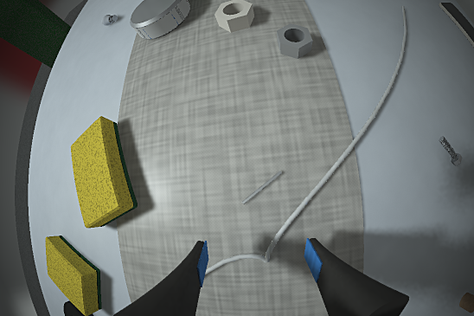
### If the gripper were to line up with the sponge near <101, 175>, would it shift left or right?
left

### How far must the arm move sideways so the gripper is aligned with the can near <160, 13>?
left by 11.0 centimetres

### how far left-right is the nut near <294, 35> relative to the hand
right by 4.4 centimetres

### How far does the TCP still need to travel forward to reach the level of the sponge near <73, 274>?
around 1.3 centimetres

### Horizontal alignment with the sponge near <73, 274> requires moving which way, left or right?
left

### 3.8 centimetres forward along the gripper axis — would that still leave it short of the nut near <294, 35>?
yes

